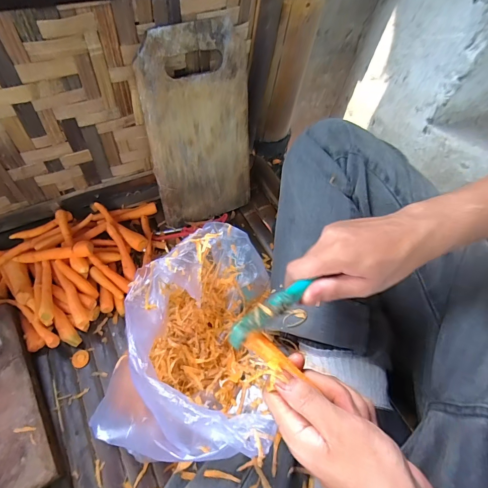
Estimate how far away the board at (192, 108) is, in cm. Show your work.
Endpoints: (182, 22), (218, 215)
True size ≈ 28.9 cm
Size in the image = sqrt((218 - 182)^2 + (215 - 22)^2) = 196 px
Focal length ≈ 320 px
Distance from the camera = focal length * true size / size in the image = 320 * 28.9 / 196 = 47.2 cm
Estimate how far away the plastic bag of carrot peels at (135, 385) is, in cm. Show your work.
Endpoints: (207, 224), (206, 461)
True size ≈ 25.8 cm
Size in the image = sqrt((207 - 206)^2 + (461 - 224)^2) = 237 px
Distance from the camera = focal length * true size / size in the image = 320 * 25.8 / 237 = 34.8 cm
